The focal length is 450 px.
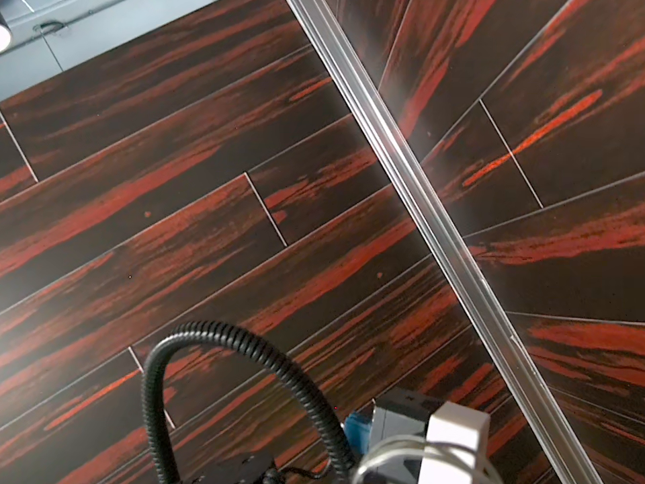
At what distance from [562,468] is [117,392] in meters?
0.608

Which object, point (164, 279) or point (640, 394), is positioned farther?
point (164, 279)

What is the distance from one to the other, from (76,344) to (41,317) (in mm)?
53

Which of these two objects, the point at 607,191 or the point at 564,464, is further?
the point at 564,464

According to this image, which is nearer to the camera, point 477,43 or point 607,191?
point 607,191

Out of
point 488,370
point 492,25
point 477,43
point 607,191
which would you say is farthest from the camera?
point 488,370

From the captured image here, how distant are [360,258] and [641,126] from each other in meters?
0.409

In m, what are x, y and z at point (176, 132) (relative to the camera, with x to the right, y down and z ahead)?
(-0.200, -0.141, 0.644)

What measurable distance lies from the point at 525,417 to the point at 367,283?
0.952 ft

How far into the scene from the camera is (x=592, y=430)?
0.542 metres

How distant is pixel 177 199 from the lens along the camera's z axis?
0.631 meters

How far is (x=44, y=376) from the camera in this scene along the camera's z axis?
1.910 ft

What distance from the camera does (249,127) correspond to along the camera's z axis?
657 millimetres

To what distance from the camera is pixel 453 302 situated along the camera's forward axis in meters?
0.652

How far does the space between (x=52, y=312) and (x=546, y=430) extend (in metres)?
0.674

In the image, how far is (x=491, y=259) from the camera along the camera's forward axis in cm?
56.8

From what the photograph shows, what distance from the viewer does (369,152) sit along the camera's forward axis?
2.203ft

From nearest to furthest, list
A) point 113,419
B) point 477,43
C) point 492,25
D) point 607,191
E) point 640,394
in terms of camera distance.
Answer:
point 607,191 < point 492,25 < point 477,43 < point 640,394 < point 113,419

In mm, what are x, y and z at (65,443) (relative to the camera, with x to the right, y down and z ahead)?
(-313, 231, 574)

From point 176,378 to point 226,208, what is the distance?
22.0 centimetres

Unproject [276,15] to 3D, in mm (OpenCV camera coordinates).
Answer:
(-66, -318, 688)

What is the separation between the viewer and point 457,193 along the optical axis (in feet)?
1.840

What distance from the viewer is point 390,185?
0.667 m
